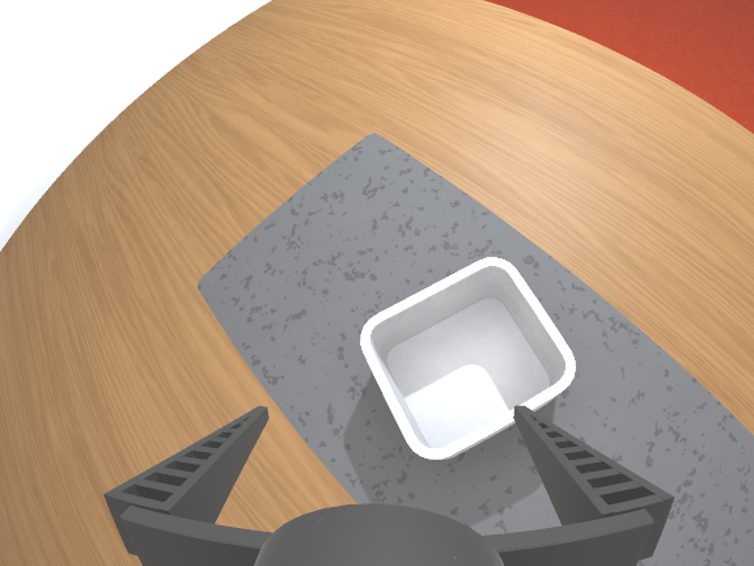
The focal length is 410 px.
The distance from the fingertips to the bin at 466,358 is 0.143 m.
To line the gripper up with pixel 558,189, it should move 0.148 m to the right and 0.115 m up.
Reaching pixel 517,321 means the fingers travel 0.091 m to the right, 0.009 m up and 0.132 m forward.
